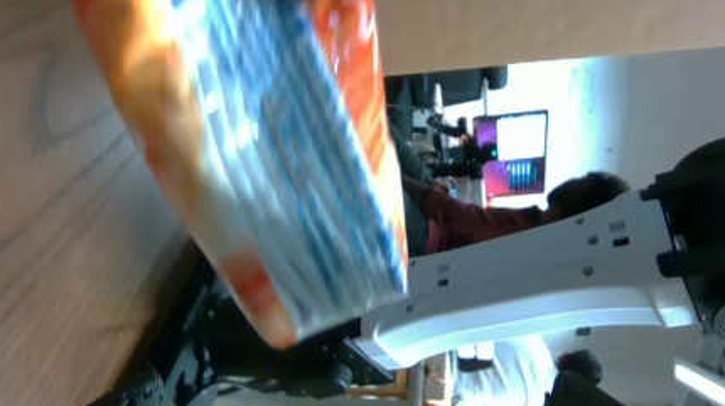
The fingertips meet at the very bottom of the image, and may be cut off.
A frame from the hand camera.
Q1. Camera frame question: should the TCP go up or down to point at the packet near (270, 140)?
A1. up

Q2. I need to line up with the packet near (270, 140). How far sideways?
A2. 11 millimeters to the left

